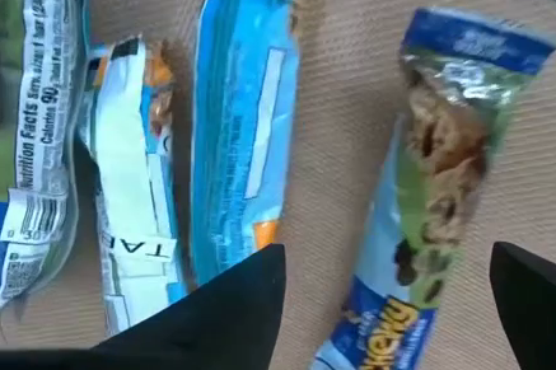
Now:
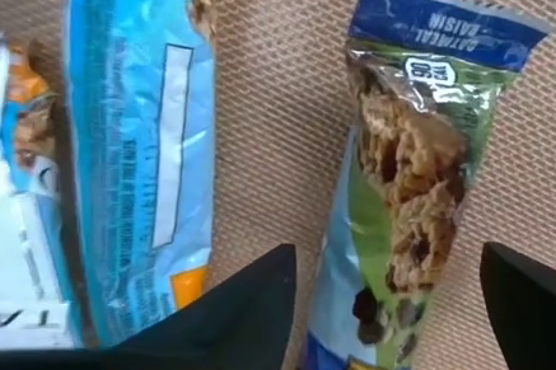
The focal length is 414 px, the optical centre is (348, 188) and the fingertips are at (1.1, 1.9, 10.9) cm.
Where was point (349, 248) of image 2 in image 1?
[392, 207]
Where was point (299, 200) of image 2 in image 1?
[353, 169]
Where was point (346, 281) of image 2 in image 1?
[388, 234]
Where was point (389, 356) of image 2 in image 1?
[420, 296]
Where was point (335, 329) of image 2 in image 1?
[377, 274]
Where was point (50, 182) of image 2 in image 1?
[169, 147]
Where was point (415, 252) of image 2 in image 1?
[444, 213]
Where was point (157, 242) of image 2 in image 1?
[247, 194]
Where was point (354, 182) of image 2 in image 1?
[400, 155]
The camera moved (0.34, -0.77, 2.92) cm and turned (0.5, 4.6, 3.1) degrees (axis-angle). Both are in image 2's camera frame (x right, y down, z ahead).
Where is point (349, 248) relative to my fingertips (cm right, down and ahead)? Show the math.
In image 1: (392, 207)
Lens distortion: small
Corrected for the turn = (392, 207) rotated by (-0.5, -4.6, -3.1) degrees = (360, 209)
Parallax in y = 209 - 248 = -39 px
Pixels from centre = 209 - 188 = 21 px
Depth = (focal length * move down - pixels from centre * move ahead) / parallax = (414 * (-0.77) - 21 * 2.92) / (-39) = (-318.78 - 61.32) / (-39) = -380.1 / (-39) = 9.7 cm
Right of the camera = (x - centre x) * depth / focal length = (349 - 348) * 9.7 / 414 = 0.0 cm
Down from the camera = (y - centre y) * depth / focal length = (248 - 188) * 9.7 / 414 = 1.4 cm
Offset = (right, down, depth) - fingertips = (0.0, 1.4, 9.7) - (1.1, 1.9, 10.9) = (-1.1, -0.5, -1.2) cm
Between the fingers? yes
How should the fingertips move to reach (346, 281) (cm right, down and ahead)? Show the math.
In image 1: (388, 234)
Lens distortion: small
Corrected for the turn = (388, 234) rotated by (-0.5, -4.6, -3.1) degrees = (357, 236)
Parallax in y = 236 - 281 = -45 px
Pixels from centre = 236 - 188 = 48 px
Depth = (focal length * move down - pixels from centre * move ahead) / parallax = (414 * (-0.77) - 48 * 2.92) / (-45) = (-318.78 - 140.16) / (-45) = -458.94 / (-45) = 10.2 cm
Right of the camera = (x - centre x) * depth / focal length = (346 - 348) * 10.2 / 414 = 0.0 cm
Down from the camera = (y - centre y) * depth / focal length = (281 - 188) * 10.2 / 414 = 2.3 cm
Offset = (right, down, depth) - fingertips = (0.0, 2.3, 10.2) - (1.1, 1.9, 10.9) = (-1.1, 0.4, -0.7) cm
Between the fingers? yes
